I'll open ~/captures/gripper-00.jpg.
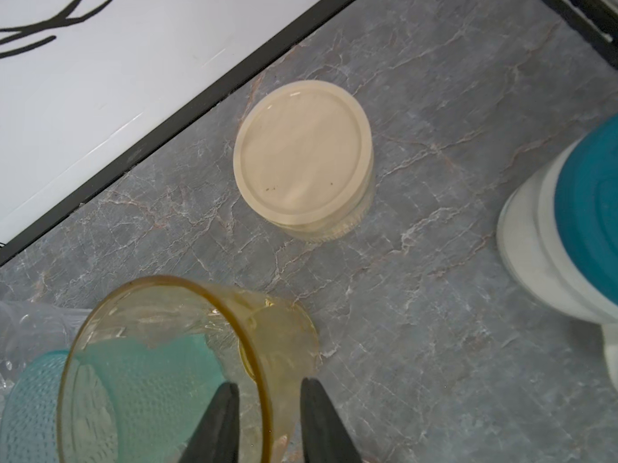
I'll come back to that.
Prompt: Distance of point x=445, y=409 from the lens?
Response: roughly 19.8 cm

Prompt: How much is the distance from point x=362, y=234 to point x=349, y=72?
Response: roughly 12.4 cm

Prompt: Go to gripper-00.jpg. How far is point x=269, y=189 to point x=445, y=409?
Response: roughly 16.5 cm

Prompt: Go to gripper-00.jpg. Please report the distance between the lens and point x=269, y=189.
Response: roughly 16.6 cm

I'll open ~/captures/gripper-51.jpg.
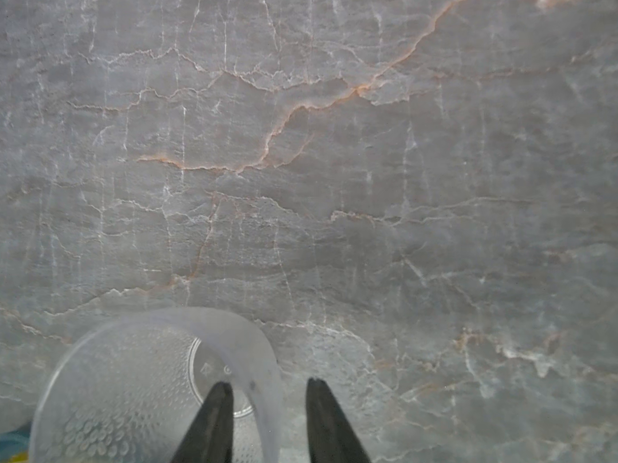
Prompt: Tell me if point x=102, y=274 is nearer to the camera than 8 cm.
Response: nope

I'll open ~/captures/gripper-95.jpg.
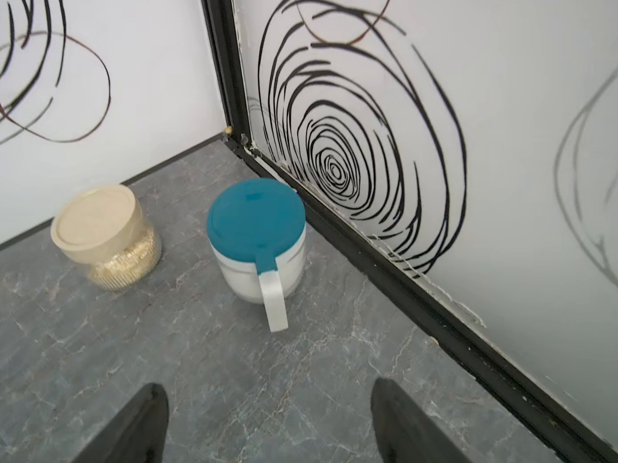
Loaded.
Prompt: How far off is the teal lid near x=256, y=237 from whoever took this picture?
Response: roughly 23.2 cm

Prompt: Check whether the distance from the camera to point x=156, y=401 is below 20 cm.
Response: yep

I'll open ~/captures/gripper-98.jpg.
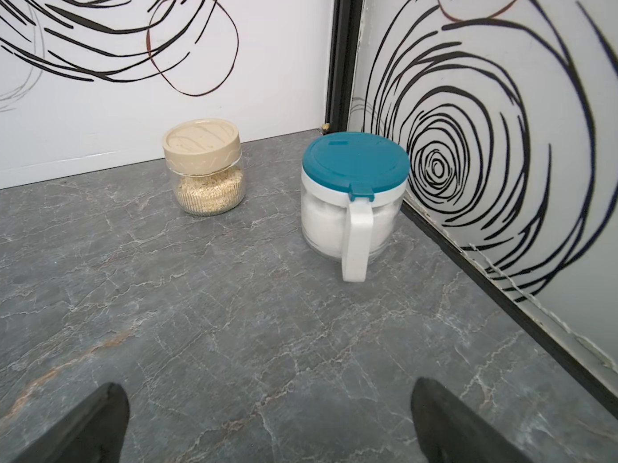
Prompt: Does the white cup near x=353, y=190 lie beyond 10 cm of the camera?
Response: yep

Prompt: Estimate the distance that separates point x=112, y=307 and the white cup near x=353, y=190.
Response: roughly 20.9 cm

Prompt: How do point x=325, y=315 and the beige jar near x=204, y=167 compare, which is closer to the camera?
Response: point x=325, y=315

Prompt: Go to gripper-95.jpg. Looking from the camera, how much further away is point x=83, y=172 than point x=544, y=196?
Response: roughly 15.8 cm

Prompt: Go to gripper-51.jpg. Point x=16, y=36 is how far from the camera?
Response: roughly 18.6 cm

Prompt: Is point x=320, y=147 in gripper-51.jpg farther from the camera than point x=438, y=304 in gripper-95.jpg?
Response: nope

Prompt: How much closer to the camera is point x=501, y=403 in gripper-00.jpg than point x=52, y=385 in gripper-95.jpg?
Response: 4.1 cm

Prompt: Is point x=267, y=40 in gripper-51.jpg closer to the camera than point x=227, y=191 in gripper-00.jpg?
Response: yep

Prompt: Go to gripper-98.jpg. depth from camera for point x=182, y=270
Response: roughly 25.8 cm

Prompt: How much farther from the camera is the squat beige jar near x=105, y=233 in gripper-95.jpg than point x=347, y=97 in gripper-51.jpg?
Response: 7.8 cm

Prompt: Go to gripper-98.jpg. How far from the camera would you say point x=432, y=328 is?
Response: roughly 23.2 cm

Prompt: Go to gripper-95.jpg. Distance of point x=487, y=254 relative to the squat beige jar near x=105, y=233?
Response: roughly 32.8 cm

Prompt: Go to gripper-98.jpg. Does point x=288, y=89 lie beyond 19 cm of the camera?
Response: yep

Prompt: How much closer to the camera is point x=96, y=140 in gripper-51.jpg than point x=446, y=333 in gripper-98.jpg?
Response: 5.7 cm

